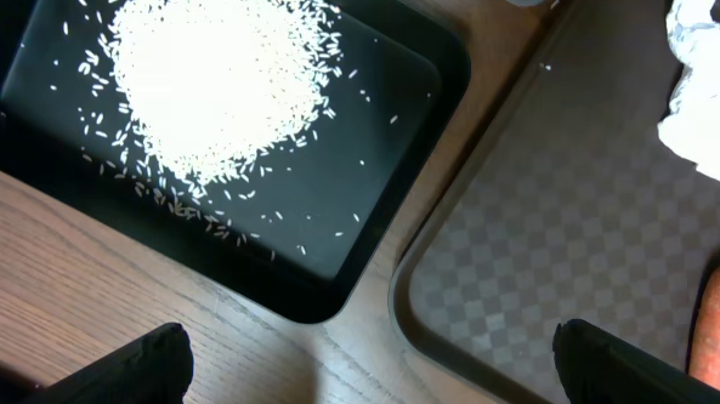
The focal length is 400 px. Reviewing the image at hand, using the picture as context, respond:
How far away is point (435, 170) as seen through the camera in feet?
0.842

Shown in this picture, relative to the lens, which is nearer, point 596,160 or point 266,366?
point 596,160

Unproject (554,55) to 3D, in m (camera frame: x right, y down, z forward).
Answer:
(0.122, -0.092, 0.243)

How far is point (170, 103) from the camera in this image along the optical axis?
256mm

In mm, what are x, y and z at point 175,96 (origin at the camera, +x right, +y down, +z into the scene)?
(-119, -68, 256)

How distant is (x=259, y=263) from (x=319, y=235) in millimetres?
46

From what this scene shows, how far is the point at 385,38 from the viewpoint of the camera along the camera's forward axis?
246 millimetres

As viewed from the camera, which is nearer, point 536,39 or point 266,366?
point 536,39

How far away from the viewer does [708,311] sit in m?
0.245

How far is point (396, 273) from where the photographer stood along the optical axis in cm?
26.0

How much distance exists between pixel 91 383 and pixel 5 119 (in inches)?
11.00

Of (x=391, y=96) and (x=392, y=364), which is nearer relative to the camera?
(x=391, y=96)

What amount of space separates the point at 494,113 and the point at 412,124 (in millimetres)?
54

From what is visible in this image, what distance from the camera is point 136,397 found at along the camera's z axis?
8.1 cm

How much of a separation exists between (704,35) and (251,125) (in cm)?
28.0

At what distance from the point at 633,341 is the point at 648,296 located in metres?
0.033

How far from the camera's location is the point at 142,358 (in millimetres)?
82

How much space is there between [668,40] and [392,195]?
198 millimetres

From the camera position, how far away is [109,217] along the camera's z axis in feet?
0.829

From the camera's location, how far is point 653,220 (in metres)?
0.253

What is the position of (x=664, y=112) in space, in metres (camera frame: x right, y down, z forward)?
(0.195, -0.058, 0.245)
